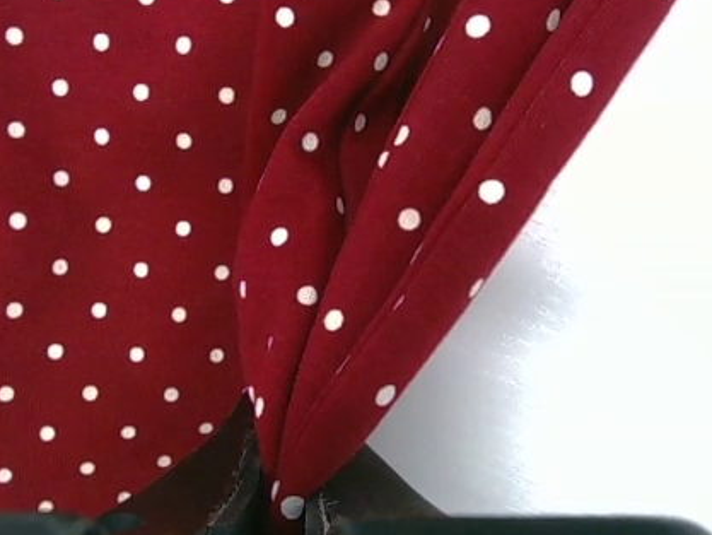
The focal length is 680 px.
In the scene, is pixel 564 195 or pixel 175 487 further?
pixel 564 195

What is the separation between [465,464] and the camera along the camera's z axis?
14.8 cm

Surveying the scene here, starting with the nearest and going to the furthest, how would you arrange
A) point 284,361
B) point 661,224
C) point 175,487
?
point 175,487 < point 284,361 < point 661,224

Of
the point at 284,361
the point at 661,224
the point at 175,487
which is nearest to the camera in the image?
the point at 175,487

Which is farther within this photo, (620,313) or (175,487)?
(620,313)

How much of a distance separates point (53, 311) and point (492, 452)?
0.103 metres

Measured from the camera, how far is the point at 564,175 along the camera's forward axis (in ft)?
0.461

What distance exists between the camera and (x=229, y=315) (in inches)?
5.62

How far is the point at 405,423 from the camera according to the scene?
0.491ft

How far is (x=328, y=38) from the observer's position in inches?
5.27

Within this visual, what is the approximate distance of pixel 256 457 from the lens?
96 millimetres

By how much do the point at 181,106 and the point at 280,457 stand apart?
0.082m

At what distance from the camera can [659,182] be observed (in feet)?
0.451

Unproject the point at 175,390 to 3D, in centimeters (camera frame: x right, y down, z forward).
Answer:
(-4.0, 2.7, 14.5)

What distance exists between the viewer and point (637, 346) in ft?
0.461

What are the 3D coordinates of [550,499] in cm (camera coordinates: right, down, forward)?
(4.2, 5.0, 14.6)

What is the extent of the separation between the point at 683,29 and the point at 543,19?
46mm

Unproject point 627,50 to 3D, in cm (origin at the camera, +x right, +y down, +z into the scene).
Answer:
(3.8, -3.0, 9.8)

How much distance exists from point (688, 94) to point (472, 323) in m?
0.061

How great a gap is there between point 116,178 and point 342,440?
8.2cm

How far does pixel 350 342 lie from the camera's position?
105mm

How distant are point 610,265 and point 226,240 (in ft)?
0.261

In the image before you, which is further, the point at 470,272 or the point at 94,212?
the point at 94,212
